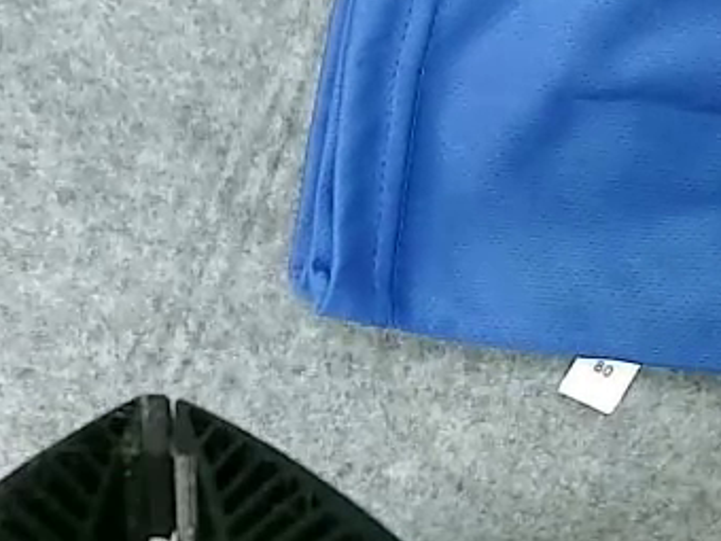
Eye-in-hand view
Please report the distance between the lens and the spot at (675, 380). Depth: 24.3 cm.
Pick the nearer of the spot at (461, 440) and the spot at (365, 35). The closer one is the spot at (365, 35).
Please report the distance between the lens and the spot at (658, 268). Its depth is about 22.7 cm.
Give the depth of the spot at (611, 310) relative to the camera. 22.8 cm.
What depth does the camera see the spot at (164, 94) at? The depth is 21.9 cm.
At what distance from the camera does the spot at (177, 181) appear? About 22.4 cm from the camera.
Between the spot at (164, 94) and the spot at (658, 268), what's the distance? It's about 11.7 cm.
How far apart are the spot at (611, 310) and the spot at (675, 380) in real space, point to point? Around 2.9 cm, point to point.
